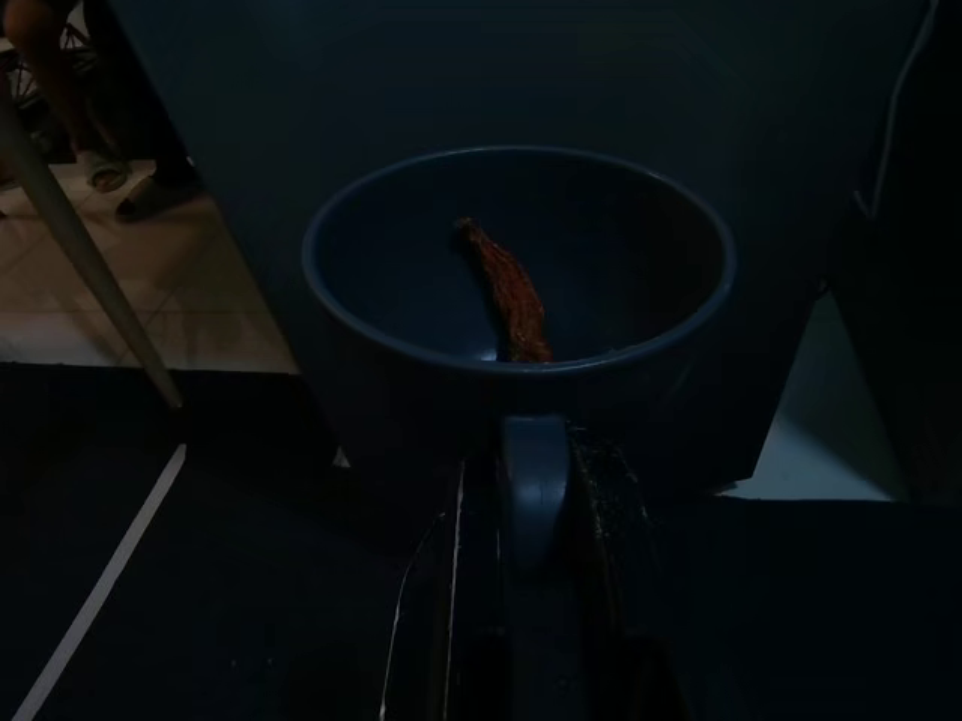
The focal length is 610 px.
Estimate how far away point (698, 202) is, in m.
0.15
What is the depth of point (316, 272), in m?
0.12
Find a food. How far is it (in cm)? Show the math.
Pixel: (516, 299)
Edge pixels: (493, 295), (529, 280)
Size in the image = √((529 − 493)² + (295 − 280)²) = 39 px
Real size ≈ 1.2 cm
Distance = focal length × real size / size in the image = 610 × 1.2 / 39 = 18.8 cm
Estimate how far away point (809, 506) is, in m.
0.88
